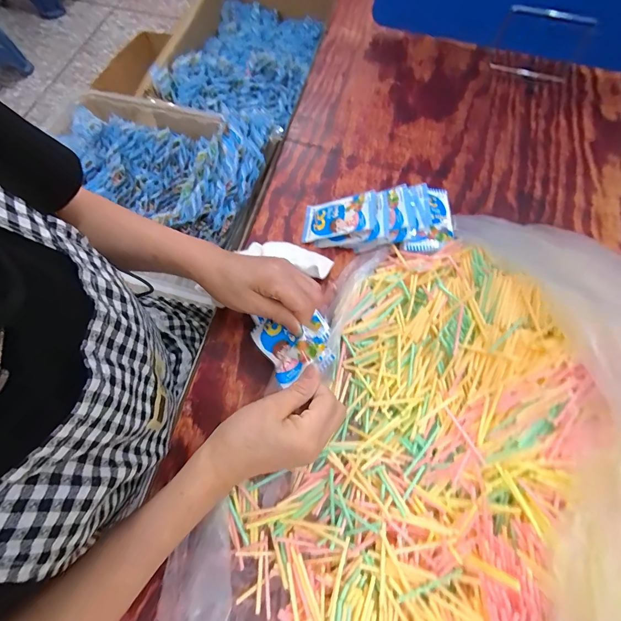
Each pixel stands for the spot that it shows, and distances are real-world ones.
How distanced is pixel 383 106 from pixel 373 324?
0.423 meters

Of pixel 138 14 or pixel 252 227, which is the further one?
pixel 138 14

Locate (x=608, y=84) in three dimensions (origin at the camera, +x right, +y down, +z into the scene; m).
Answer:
(0.554, -0.421, 0.628)

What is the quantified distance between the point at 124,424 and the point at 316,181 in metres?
0.420

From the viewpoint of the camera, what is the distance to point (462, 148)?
564mm

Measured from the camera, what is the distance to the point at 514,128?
1.946 ft

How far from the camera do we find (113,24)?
5.112 feet

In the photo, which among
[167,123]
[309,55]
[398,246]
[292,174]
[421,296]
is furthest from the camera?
[309,55]

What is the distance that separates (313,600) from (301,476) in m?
0.100

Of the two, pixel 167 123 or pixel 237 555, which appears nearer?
pixel 237 555

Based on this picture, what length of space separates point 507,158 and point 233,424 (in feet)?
1.984

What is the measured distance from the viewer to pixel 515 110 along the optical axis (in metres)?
0.597

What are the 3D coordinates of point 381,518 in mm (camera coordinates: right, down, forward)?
(67, 196, 318)

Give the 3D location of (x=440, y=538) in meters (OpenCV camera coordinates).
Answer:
(0.116, 0.203, 0.301)

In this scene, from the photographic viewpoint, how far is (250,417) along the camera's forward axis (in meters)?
0.278

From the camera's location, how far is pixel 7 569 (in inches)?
6.81

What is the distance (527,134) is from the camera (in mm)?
588

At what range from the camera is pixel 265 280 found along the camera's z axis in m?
0.315

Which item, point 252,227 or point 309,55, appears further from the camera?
point 309,55

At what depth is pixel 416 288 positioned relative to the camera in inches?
16.32

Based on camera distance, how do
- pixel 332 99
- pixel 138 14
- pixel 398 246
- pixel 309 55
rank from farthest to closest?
pixel 138 14 → pixel 309 55 → pixel 332 99 → pixel 398 246

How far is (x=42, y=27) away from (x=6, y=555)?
224.1 cm

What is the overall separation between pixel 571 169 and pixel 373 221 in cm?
38.2
